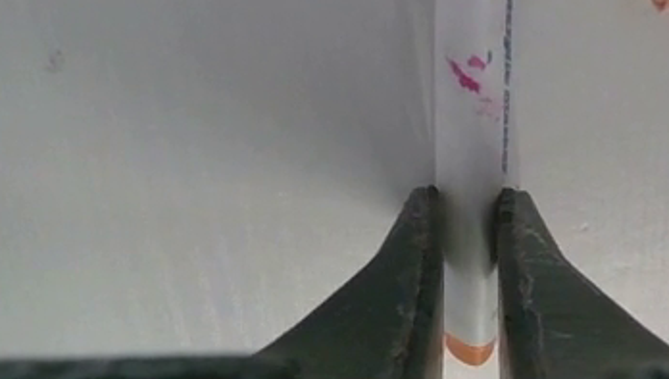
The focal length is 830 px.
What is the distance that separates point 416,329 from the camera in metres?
0.087

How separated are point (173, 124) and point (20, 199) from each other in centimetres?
2.8

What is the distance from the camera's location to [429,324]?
91 mm

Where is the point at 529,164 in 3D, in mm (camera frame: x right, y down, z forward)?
(36, -4, 147)

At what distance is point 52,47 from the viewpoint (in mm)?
134

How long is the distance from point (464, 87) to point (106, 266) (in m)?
0.070

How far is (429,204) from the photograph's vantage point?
0.132 m

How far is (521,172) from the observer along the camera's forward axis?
0.486ft

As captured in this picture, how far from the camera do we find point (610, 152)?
0.147m

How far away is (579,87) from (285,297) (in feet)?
0.218

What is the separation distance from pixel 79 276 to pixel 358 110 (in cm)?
5.7

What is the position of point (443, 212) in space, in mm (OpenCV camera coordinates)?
(19, 4, 139)

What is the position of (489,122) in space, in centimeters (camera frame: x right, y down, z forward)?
(2.6, -1.1, 13.6)

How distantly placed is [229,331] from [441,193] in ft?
0.163

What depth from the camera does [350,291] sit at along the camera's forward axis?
0.325 ft

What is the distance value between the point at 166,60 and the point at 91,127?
0.67 inches

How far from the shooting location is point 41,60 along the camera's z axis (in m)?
0.135

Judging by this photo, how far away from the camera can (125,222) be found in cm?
15.0
